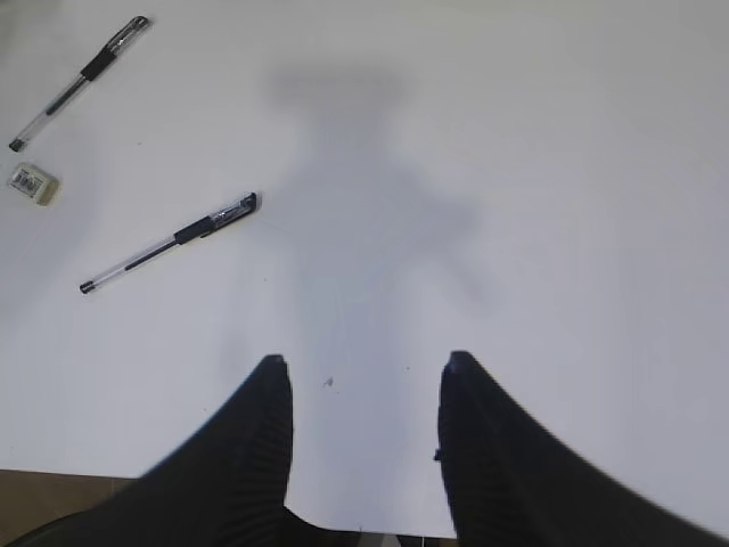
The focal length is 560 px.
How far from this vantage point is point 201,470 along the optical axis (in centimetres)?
7.6

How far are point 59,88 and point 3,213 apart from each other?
0.112 meters

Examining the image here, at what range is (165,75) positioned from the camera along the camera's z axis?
452mm

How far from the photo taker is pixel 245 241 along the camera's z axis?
422mm

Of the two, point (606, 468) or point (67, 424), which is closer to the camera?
point (606, 468)

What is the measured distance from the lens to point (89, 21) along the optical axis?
0.469m

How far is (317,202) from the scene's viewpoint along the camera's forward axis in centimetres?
41.8

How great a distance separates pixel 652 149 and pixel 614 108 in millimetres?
38

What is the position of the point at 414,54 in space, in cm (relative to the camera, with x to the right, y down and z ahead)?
(3.6, -15.0, 42.4)

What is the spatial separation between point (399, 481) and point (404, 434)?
0.031m

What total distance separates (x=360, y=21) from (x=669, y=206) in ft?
0.859

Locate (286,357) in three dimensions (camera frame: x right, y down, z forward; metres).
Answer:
(-0.058, 0.076, 0.405)

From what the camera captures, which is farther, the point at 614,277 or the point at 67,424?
the point at 67,424

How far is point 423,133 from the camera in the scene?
414 mm

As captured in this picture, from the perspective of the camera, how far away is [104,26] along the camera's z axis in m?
0.466

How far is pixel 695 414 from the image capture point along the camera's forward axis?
0.361 m

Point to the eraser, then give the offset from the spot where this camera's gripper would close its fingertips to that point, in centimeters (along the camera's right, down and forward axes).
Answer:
(32, 182), offset (-26.0, -7.9, 32.0)

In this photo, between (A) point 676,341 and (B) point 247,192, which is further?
(B) point 247,192
